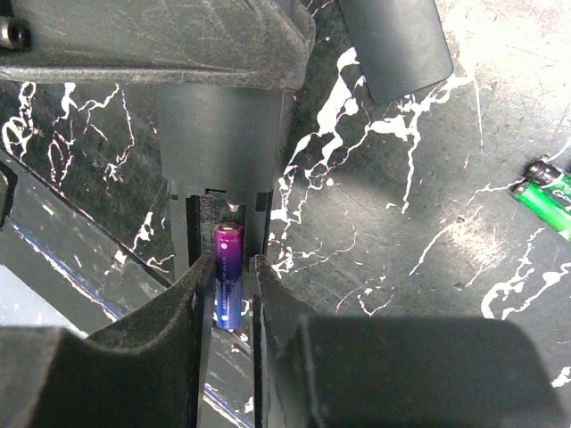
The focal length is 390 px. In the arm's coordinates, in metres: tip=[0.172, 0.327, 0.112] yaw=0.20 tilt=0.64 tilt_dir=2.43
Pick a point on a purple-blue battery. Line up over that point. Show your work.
Purple-blue battery: at (229, 244)
Going straight down, the gripper lands at: (230, 263)
Offset right in the image ≈ 0.003 m
Offset up in the image ≈ 0.012 m
Image right, in the arm's axes = (cos(yaw), sin(yaw)) = (cos(0.20), sin(0.20)) = (0.980, 0.199)
Image up, in the arm's axes = (-sin(yaw), cos(yaw)) = (-0.199, 0.980)
Move = offset right * image right + offset up * image up = 0.003 * (0.980, 0.199) + 0.012 * (-0.199, 0.980) = (0.001, 0.012) m
Goal = tip + move = (0.172, 0.327) + (0.001, 0.012) = (0.173, 0.339) m
Length of the move = sqrt(0.001^2 + 0.012^2) = 0.012 m
Lined up before moving (within 0.02 m)? 0.012 < 0.02, so yes
